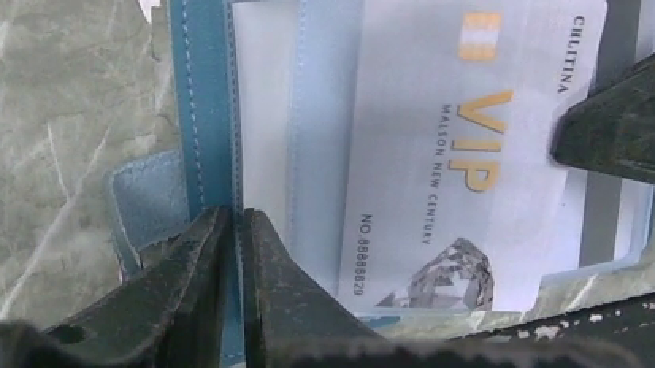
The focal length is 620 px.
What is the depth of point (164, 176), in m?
0.149
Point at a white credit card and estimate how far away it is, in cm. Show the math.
Pixel: (470, 75)
Opposite edges: (350, 143), (551, 160)
Size in pixels = √((551 − 350)² + (160 − 143)²) = 202 px
Real size ≈ 5.1 cm
Depth = focal length × real size ÷ size in pixels = 620 × 5.1 ÷ 202 = 15.7 cm
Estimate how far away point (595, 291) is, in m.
0.214
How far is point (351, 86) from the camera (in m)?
0.144
